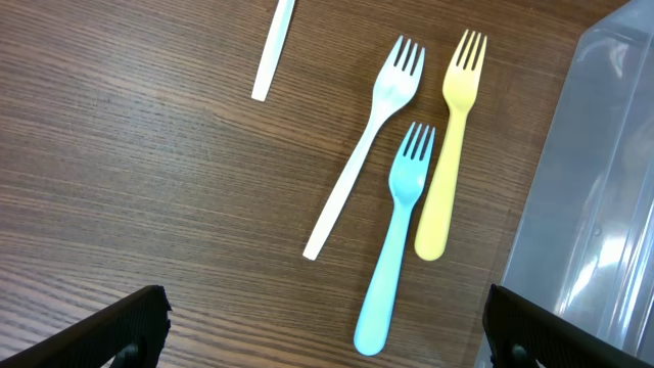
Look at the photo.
Along the approach vector, what's the offset from the TCP to the white fork at (x=399, y=78)?
Answer:
158 mm
Along the approach vector, what's the offset from the TCP to the blue fork at (x=407, y=178)?
Answer:
136 mm
Along the approach vector, what's the offset from the TCP to the white handle at (x=345, y=182)?
Answer:
133 mm
Along the approach vector, what's the offset from the TCP to the pale-yellow plastic fork at (x=464, y=71)?
Answer:
174 mm
Operator question: is the blue fork at (x=407, y=178) on the right of the gripper? Reply YES or NO.
Answer:
YES
The gripper needs to line up with the pale-yellow plastic fork at (x=464, y=71); what side-to-side move does that take?
Answer:
right: 97 mm
Looking through the wrist camera, do I go up or down to face the pale-yellow plastic fork at (x=464, y=71) head-on?
Answer:
up
In the gripper's frame of reference, is the white fork at (x=399, y=78) up or down from the jaws' axis, and how much?
Answer:
up: 39 mm
